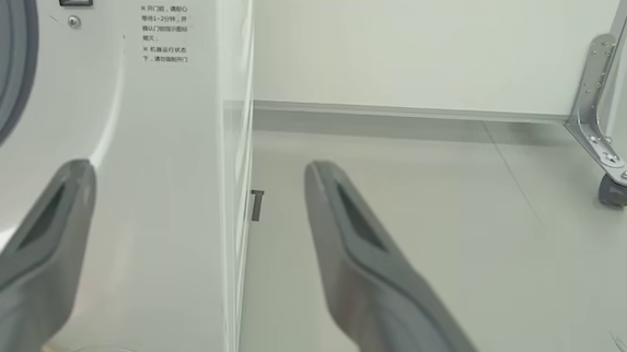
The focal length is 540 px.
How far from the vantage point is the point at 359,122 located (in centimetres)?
107.1

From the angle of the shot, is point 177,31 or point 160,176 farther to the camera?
point 160,176

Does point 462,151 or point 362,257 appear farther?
point 462,151

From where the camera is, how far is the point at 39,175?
356 mm

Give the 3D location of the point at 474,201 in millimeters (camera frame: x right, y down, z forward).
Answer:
(233, 37, 901)

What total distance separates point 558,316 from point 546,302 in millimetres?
21

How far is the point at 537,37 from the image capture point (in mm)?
909

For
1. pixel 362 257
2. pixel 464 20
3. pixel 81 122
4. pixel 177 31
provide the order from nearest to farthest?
pixel 362 257 < pixel 177 31 < pixel 81 122 < pixel 464 20

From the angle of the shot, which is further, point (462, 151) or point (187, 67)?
point (462, 151)

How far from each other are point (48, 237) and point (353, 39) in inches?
33.97

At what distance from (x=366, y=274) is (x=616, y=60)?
990mm

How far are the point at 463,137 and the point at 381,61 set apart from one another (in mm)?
233

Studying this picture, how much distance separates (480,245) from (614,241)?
0.183m

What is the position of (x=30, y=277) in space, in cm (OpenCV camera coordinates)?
(-3.7, 1.4, 6.7)

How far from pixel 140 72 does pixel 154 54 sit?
1.5 centimetres

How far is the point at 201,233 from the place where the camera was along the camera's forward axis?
0.369 meters

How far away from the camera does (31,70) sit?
309 millimetres

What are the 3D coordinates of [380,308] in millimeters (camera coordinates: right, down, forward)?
(8, 18, 77)

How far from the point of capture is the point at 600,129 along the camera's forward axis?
3.219 ft

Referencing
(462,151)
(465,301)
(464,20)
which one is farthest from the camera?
(462,151)

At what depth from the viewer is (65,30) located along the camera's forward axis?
0.293 m

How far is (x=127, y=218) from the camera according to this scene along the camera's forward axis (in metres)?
0.358

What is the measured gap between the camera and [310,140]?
39.60 inches
